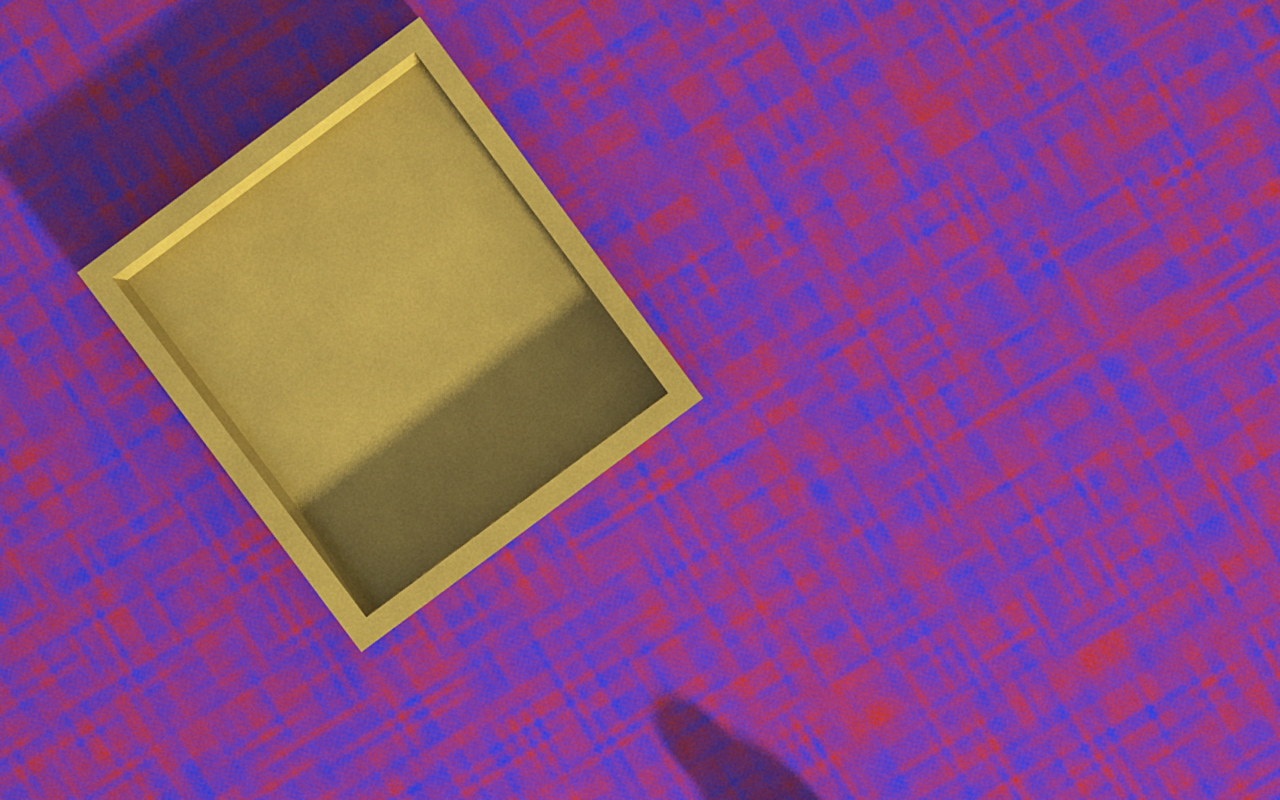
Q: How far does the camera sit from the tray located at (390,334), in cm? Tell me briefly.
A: Close to 48.3cm.
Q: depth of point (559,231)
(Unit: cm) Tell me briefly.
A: It's roughly 46.9cm from the lens.
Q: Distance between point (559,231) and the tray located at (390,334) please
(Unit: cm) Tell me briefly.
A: 5.0cm
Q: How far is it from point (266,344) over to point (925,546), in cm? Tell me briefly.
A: Looks like 17.0cm.
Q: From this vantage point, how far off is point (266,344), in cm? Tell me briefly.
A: The depth is 48.4cm.
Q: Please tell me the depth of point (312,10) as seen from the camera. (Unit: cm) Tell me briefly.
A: I'd say 48.5cm.
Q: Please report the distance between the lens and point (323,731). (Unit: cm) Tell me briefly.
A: It's roughly 48.9cm from the lens.
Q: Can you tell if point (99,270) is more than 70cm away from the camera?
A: no
